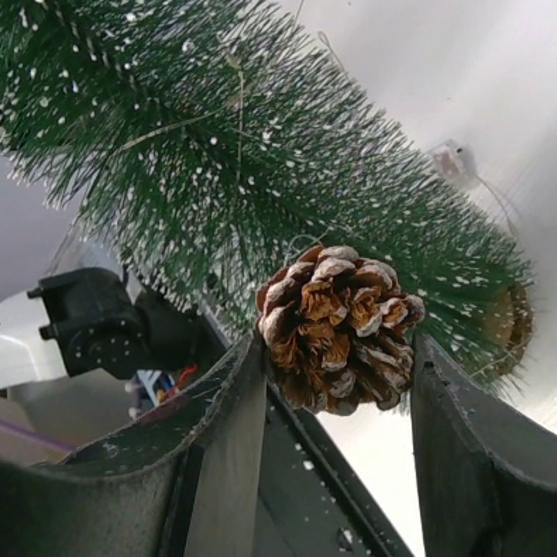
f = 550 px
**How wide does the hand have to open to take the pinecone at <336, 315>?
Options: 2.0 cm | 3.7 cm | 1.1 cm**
3.7 cm

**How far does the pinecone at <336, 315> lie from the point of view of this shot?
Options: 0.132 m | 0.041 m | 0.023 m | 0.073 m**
0.132 m

